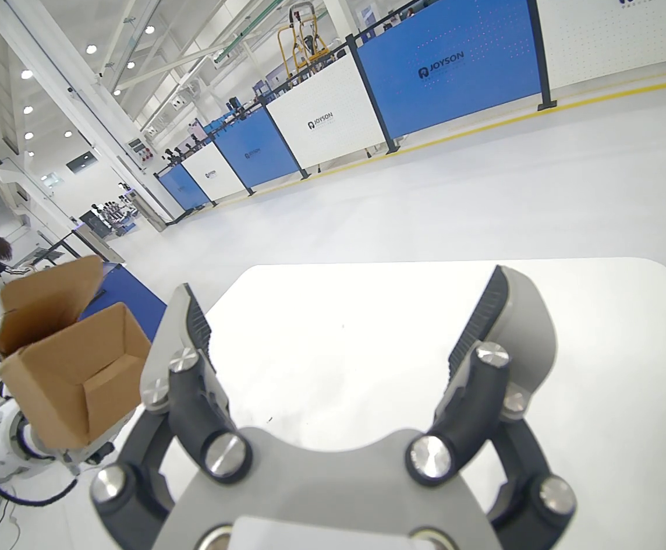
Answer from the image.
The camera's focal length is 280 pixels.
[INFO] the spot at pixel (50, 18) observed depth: 3.3 m
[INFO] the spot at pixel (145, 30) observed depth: 4.4 m
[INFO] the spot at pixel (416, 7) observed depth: 2.3 m
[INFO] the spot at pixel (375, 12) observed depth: 3.3 m
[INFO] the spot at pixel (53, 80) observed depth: 3.7 m
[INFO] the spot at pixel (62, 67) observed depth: 3.7 m
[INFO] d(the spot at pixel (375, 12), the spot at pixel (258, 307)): 4.4 m
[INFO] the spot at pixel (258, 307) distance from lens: 0.8 m
